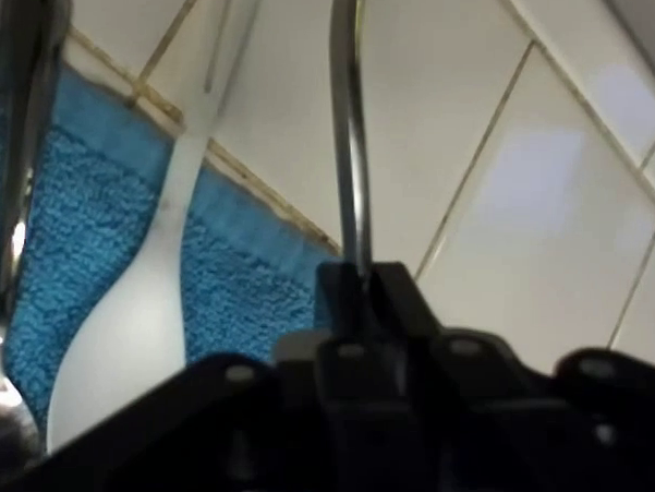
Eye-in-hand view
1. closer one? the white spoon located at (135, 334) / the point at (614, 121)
the white spoon located at (135, 334)
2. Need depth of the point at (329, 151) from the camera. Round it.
23 centimeters
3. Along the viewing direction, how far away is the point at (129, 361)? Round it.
19 centimeters
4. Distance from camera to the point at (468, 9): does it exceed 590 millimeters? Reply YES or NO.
NO
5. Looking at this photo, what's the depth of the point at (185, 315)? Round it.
20 centimeters
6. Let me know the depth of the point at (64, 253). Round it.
18 centimeters
